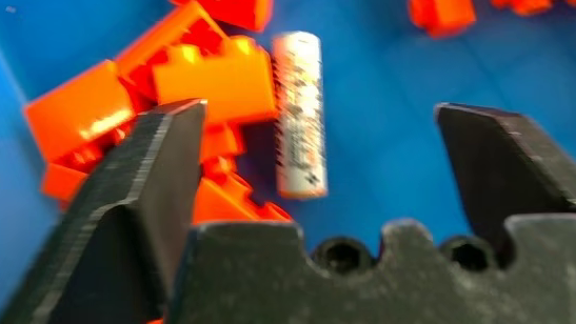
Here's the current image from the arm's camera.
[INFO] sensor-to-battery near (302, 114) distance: 0.12 meters
